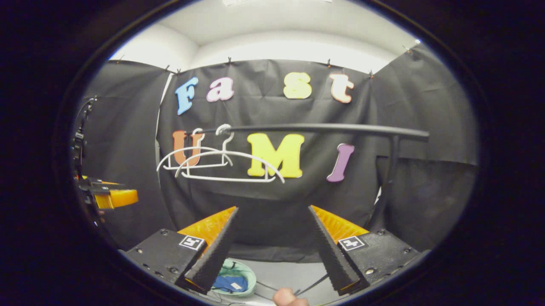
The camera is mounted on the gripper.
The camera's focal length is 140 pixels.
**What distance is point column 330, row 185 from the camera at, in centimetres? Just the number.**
79.7

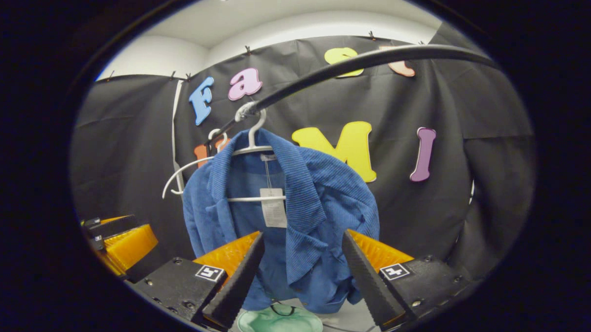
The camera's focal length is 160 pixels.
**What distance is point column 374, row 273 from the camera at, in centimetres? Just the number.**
6.3

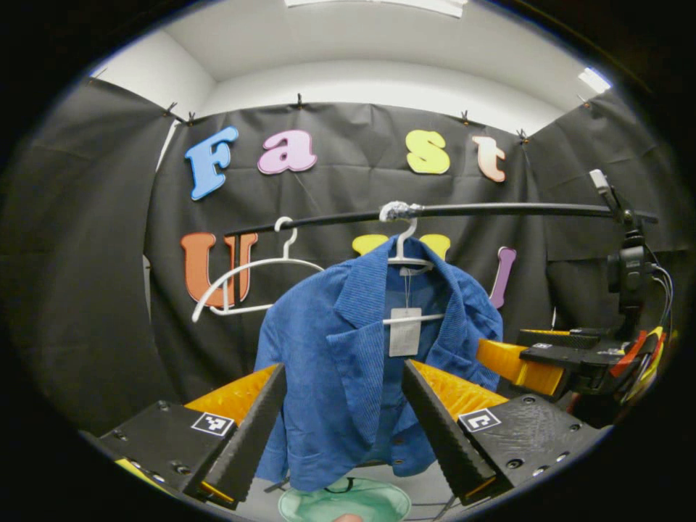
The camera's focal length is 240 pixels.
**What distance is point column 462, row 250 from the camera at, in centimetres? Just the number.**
70.6

